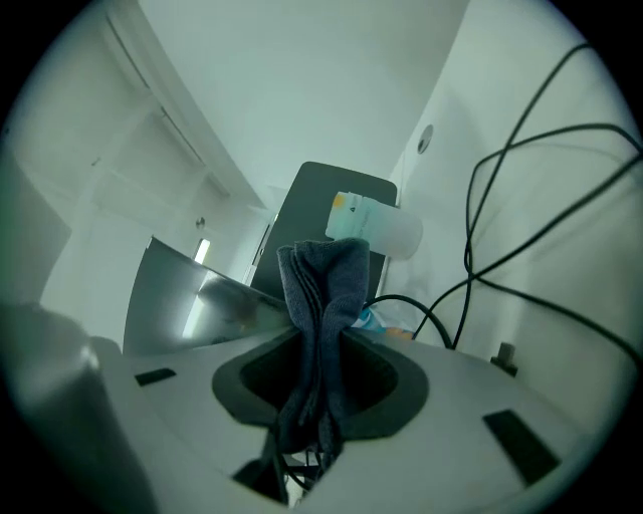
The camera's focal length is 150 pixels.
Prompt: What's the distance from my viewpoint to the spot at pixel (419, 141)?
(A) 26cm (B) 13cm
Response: A

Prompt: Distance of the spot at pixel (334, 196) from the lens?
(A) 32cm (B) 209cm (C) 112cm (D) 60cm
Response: A

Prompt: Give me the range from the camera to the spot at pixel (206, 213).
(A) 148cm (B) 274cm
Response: B

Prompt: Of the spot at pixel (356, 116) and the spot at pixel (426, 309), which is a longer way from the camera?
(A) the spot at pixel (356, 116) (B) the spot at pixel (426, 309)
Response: A

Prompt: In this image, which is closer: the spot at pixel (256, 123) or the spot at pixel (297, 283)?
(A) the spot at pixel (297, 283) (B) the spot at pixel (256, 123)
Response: A

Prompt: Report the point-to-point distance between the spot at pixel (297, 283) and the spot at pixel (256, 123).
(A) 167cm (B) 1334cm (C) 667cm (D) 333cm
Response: A

